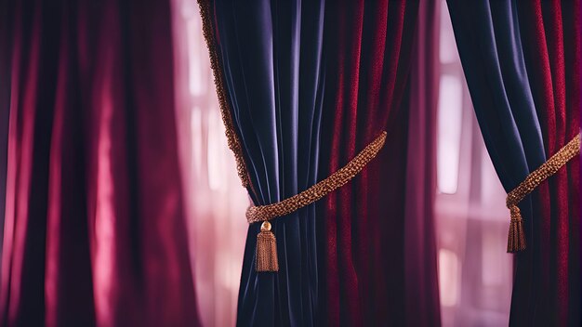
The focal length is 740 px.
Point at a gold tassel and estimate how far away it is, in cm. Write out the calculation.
Position in the image: (266, 249)
Edges: (265, 221), (268, 270)
Span in the image = sqrt((268 - 265)**2 + (270 - 221)**2) = 49 px
True span ~ 12.0 cm
Distance = focal length * true span / span in the image = 740 * 12.0 / 49 = 181.2 cm
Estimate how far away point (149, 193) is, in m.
1.880
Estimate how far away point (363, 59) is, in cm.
188.7
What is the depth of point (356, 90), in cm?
184.9
